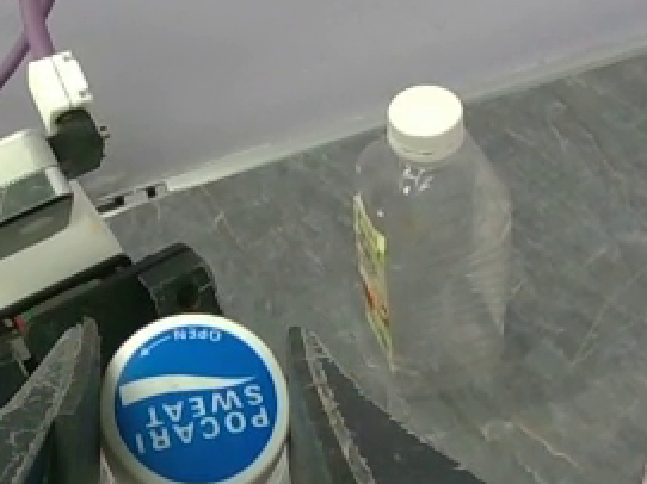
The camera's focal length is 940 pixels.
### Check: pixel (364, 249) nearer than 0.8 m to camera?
yep

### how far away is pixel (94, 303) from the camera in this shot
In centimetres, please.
roughly 28.9 cm

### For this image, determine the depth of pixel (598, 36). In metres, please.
roughly 0.937 m

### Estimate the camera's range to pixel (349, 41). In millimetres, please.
roughly 849 mm

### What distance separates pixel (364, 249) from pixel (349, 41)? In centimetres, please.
roughly 32.6 cm

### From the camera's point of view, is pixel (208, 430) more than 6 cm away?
yep

